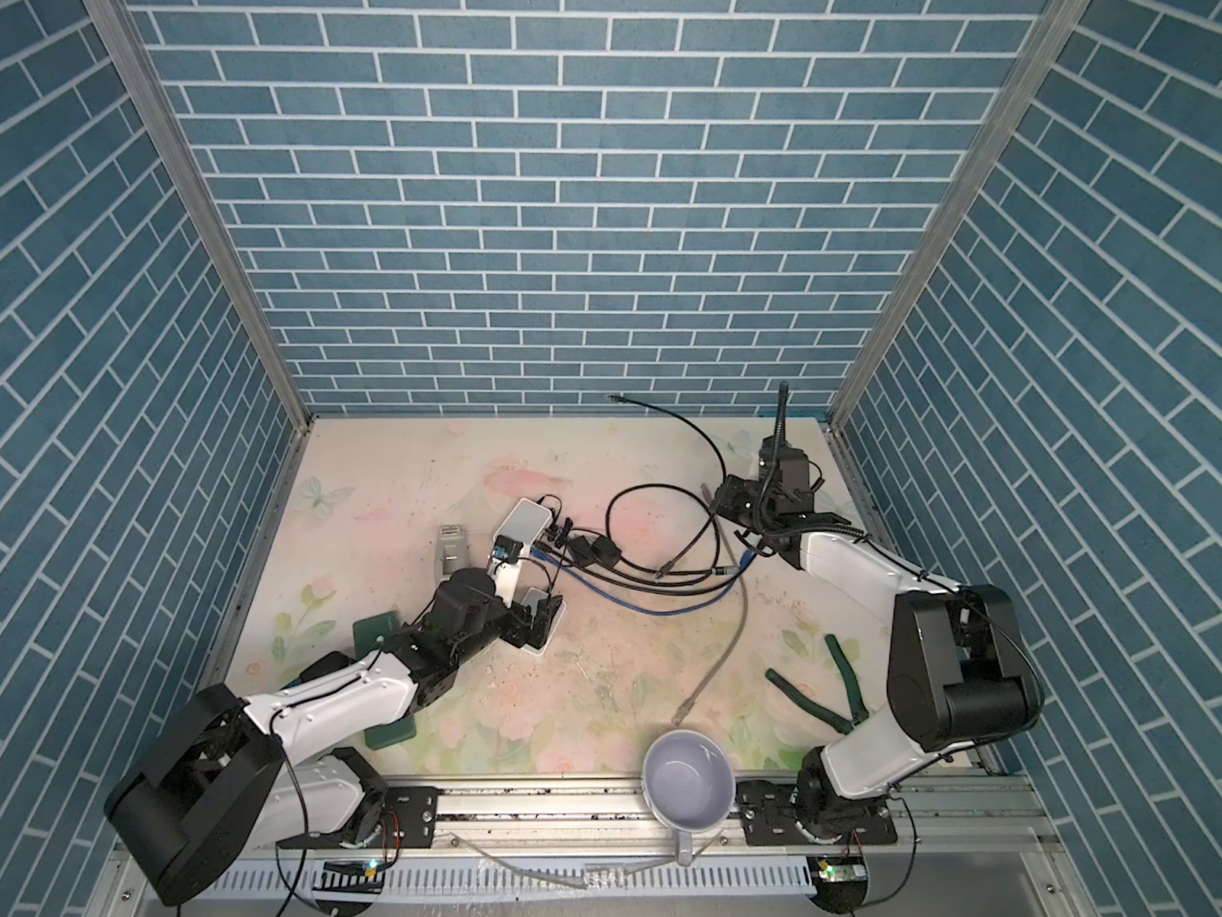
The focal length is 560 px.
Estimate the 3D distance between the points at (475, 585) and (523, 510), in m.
0.392
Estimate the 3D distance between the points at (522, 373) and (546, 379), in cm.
5.2
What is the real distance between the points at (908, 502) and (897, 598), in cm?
66.0
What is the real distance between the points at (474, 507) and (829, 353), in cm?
79.2
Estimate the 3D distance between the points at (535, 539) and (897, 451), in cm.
71.4
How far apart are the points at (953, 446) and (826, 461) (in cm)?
27.6
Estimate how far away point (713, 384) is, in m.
1.217
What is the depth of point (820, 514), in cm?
70.6
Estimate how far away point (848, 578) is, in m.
0.598
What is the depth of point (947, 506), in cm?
94.0
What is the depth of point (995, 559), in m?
0.837
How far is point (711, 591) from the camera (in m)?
0.961
